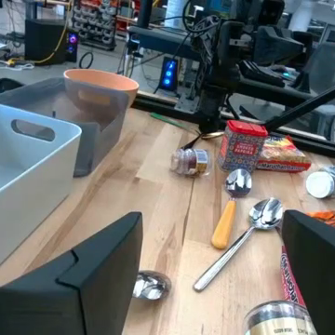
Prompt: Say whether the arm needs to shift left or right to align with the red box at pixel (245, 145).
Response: Right

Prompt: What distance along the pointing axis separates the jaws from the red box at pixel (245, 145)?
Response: Around 40.3 cm

